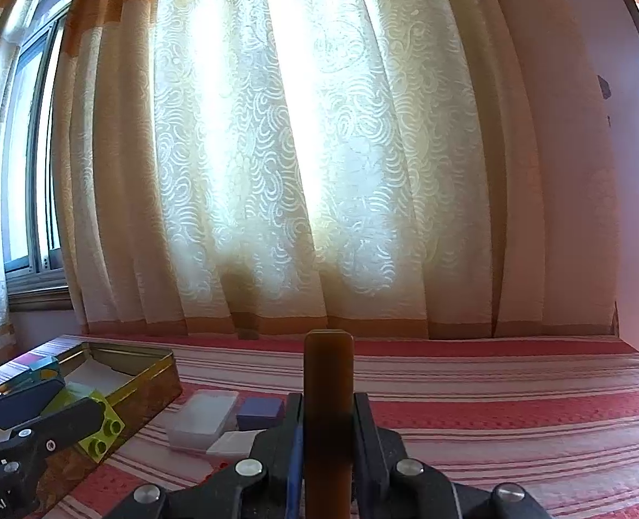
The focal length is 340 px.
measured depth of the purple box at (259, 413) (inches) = 11
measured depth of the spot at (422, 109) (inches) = 18
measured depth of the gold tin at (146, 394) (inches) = 12
